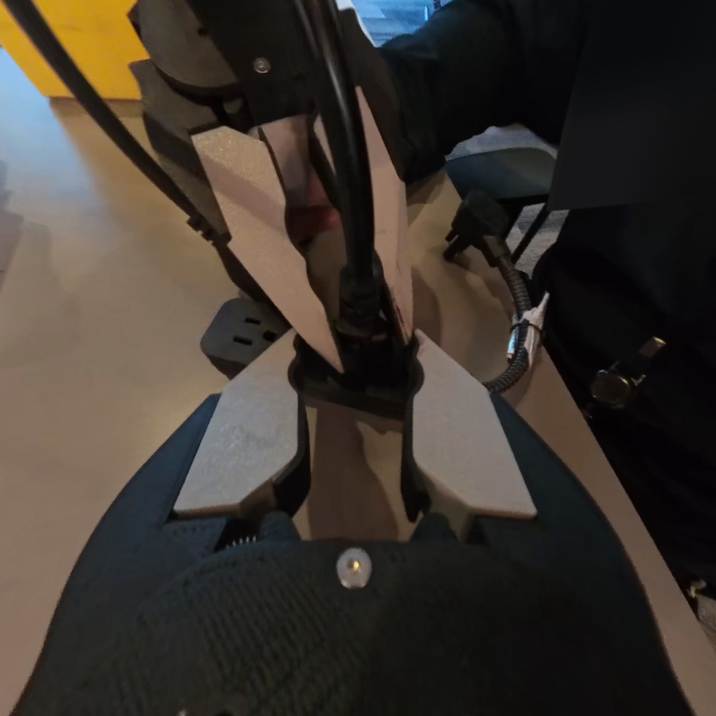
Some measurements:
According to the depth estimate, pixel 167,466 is 2.8 inches from the camera.
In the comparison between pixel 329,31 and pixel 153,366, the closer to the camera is pixel 329,31.
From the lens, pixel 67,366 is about 6.7 inches away.
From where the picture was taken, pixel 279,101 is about 4.7 inches away.
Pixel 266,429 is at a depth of 3.2 inches.
